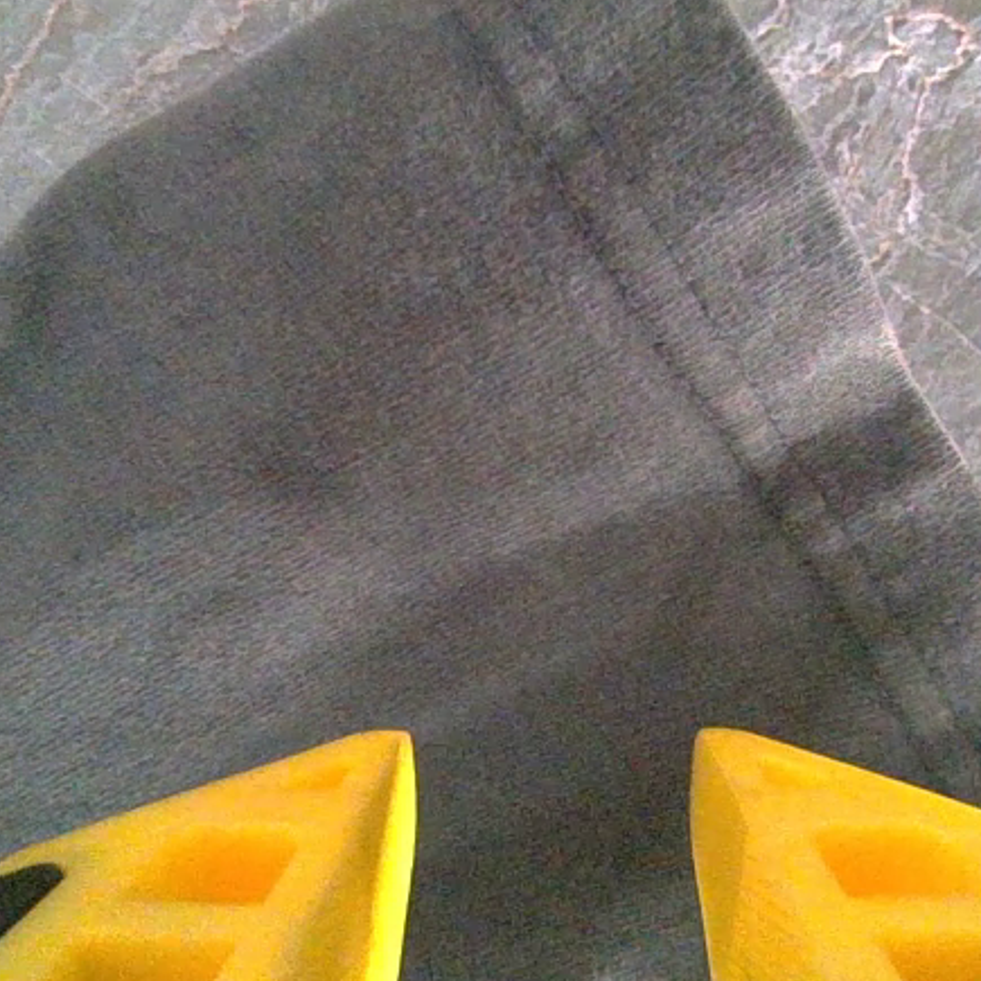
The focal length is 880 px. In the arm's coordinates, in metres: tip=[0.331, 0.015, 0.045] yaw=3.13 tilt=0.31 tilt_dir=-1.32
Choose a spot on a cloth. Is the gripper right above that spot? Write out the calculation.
Cloth: at (443, 389)
Spot straight below the gripper: (560, 727)
Gap right in the image ≈ -0.013 m
Gap up in the image ≈ 0.040 m
Image right, in the arm's axes = (cos(yaw), sin(yaw)) = (cos(3.13), sin(3.13)) = (-1.000, 0.012)
Image up, in the arm's axes = (-sin(yaw), cos(yaw)) = (-0.012, -1.000)
Move = gap right × image right + gap up × image up = -0.013 × (-1.000, 0.012) + 0.040 × (-0.012, -1.000) = (0.013, -0.040) m
Target = tip + move = (0.331, 0.015) + (0.013, -0.040) = (0.344, -0.025) m
Length of the move = √(0.013² + (-0.040)²) = 0.042 m
Lined up (within 0.02 m)? 0.042 ≥ 0.02, so no
